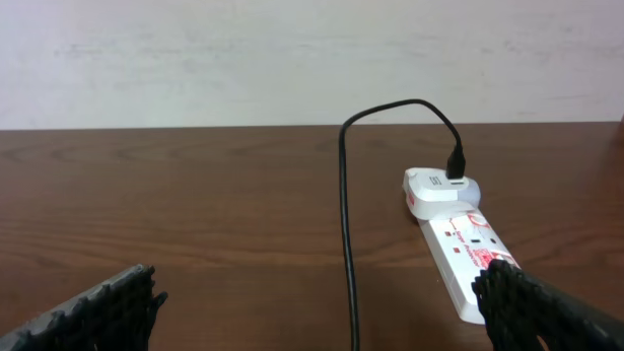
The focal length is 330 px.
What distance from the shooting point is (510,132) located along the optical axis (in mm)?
579

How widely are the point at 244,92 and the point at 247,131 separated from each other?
72 millimetres

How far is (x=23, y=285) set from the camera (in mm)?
318

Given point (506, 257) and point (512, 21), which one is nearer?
point (506, 257)

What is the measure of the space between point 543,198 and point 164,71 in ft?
1.982

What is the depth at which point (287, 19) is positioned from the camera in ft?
1.732

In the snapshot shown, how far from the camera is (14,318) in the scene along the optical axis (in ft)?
0.943

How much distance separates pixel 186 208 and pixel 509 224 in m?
0.387

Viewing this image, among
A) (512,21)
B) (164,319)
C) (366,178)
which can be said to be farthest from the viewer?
(512,21)

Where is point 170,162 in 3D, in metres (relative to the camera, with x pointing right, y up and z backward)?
(-0.227, 0.020, -0.525)

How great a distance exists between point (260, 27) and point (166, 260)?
0.386 metres

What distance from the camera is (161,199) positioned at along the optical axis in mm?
436

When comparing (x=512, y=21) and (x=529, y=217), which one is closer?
(x=529, y=217)

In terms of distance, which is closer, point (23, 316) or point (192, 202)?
point (23, 316)

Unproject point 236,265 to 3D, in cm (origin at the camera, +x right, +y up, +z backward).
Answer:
(-7.6, -9.1, -33.2)

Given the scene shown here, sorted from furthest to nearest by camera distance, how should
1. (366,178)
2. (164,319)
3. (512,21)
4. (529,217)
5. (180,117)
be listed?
(180,117) → (512,21) → (366,178) → (529,217) → (164,319)

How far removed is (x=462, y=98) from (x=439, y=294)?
1.384 ft

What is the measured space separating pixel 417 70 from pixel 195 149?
40.7cm

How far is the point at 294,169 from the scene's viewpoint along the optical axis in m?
0.489

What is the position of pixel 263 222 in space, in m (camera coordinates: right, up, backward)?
(-0.058, -0.056, -0.389)

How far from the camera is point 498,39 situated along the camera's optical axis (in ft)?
1.784

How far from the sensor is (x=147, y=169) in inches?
19.90

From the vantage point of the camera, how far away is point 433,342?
10.07 inches
